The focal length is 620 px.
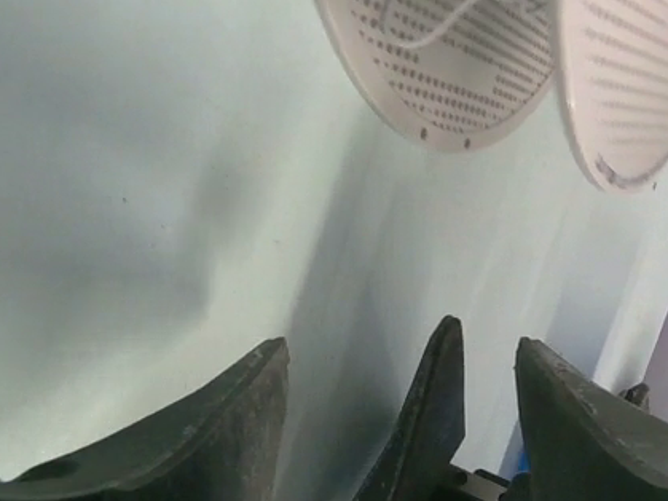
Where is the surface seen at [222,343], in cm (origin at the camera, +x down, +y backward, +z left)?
(2.3, -15.8, 2.7)

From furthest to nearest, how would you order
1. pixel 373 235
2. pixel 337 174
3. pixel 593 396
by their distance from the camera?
pixel 373 235 → pixel 337 174 → pixel 593 396

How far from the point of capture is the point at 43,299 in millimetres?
119

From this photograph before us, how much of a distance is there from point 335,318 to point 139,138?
0.089 m

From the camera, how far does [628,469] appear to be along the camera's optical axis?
7.0 centimetres

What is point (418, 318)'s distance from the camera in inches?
9.28

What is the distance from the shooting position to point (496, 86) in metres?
0.227

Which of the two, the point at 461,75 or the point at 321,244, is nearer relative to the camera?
the point at 321,244

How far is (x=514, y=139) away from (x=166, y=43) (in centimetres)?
16.7

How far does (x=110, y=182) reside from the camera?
0.123m

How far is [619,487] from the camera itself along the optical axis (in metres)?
0.072

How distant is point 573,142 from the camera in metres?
0.137

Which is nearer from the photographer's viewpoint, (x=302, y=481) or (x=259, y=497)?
(x=259, y=497)

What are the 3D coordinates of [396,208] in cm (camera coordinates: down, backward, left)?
(-1.4, -20.1, -2.0)

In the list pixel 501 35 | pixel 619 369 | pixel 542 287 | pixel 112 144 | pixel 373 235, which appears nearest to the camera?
pixel 112 144

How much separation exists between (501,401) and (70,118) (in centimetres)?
28.8

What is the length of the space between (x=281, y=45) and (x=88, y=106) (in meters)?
0.048

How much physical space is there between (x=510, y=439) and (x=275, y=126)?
0.978 ft

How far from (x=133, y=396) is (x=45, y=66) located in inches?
2.78

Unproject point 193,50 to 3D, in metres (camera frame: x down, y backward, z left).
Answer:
(-0.039, -0.128, 0.027)

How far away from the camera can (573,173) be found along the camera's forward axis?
1.048 ft

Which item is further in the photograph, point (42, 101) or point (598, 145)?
point (598, 145)

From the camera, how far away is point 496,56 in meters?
0.220
